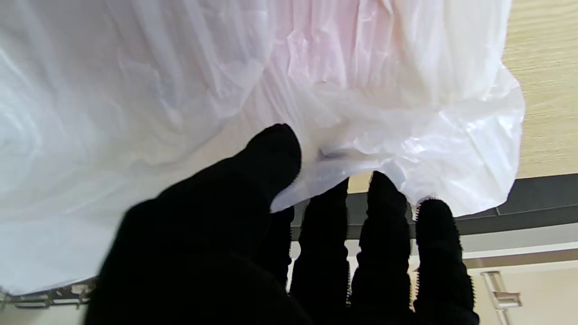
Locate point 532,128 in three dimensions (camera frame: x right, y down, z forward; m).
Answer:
(0.229, -0.035, 0.232)

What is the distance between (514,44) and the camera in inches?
6.21

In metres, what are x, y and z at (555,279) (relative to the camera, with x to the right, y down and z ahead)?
(0.385, 0.167, 0.352)

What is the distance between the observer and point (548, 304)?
13.61 inches

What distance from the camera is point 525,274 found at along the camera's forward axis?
365mm

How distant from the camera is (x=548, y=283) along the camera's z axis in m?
0.353

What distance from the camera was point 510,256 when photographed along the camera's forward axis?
0.379m

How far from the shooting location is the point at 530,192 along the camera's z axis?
38.5 centimetres

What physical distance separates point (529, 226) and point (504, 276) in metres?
0.092

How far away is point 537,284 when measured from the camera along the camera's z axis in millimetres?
357

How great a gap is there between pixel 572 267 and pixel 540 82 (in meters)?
0.347

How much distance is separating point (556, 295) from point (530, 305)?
0.121ft

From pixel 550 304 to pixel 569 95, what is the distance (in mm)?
332

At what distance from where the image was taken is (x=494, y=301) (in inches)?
14.48

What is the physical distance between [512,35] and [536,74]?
50 mm

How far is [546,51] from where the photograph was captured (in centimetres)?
16.2

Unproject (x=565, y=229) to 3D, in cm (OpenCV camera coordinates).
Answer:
(41.8, 9.9, 36.7)

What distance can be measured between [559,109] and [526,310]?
0.318 m
